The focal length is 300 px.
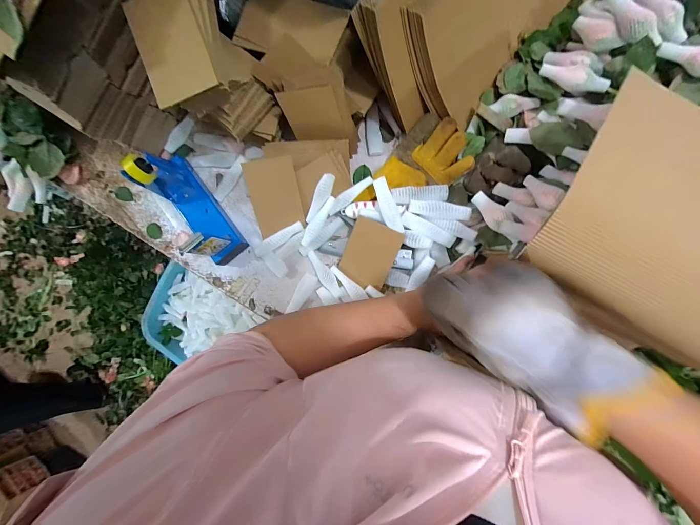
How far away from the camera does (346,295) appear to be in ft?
1.599

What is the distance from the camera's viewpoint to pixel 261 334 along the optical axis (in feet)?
0.992

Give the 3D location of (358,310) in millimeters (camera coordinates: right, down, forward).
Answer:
(10, 53, 332)

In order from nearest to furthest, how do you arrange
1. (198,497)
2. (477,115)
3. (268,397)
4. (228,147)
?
1. (198,497)
2. (268,397)
3. (477,115)
4. (228,147)

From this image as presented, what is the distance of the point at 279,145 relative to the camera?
477 millimetres

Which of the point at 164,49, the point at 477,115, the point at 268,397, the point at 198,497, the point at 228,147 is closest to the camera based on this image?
the point at 198,497

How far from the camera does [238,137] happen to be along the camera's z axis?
1.458 ft

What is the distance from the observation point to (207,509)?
131mm

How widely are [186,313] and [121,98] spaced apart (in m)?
0.866

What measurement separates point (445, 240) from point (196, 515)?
42.2 cm

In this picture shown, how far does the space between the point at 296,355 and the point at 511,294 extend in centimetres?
20.8

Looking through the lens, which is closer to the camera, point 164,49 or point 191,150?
point 164,49

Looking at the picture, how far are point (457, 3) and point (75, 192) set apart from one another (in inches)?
29.44

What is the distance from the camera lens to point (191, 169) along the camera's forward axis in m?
0.547

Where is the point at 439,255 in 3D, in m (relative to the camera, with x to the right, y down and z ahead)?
(0.145, -0.012, 0.477)

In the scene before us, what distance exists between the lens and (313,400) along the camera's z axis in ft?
0.677

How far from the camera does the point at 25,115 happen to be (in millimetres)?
549

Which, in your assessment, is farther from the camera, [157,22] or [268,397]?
[157,22]

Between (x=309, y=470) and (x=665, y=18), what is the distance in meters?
0.625

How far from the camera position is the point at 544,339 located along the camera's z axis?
222 millimetres

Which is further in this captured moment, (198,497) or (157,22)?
(157,22)

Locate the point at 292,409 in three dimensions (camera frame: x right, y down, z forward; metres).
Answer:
(-0.038, 0.097, 0.194)

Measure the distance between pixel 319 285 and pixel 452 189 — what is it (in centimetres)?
26.7
